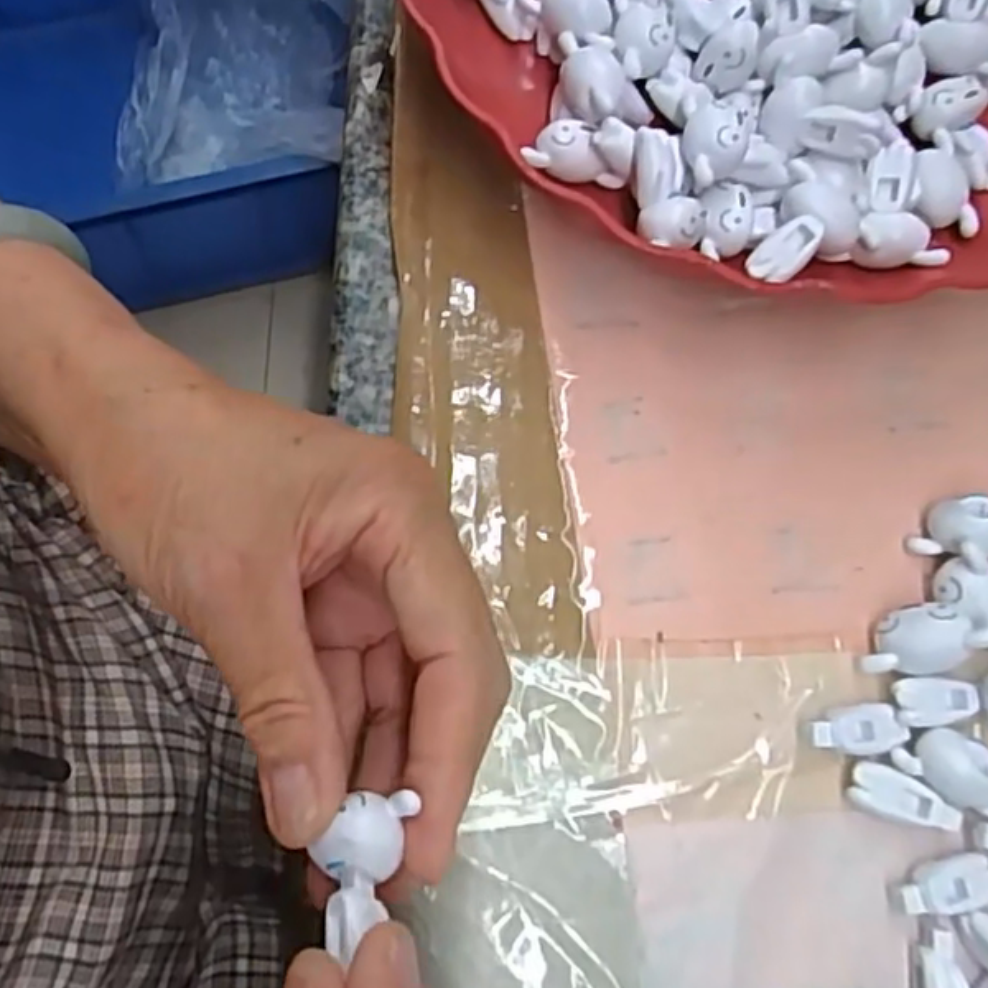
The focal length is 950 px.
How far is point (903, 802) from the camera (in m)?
0.254
